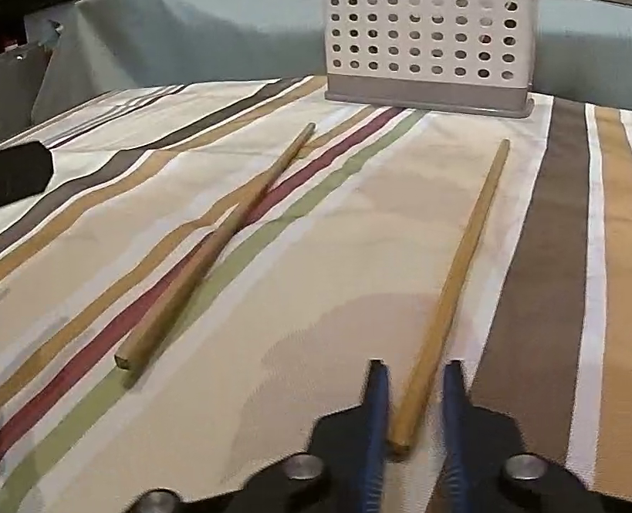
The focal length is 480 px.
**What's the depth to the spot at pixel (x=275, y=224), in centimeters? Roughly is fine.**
22 cm

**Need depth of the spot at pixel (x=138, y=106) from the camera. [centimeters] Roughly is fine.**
50 cm

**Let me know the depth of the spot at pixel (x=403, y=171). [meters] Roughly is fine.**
0.26 m

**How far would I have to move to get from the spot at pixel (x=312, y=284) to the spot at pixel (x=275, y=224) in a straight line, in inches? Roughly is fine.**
2 in

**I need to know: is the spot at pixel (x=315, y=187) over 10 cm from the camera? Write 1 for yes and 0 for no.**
1

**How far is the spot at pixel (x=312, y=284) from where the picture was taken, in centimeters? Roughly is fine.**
18 cm

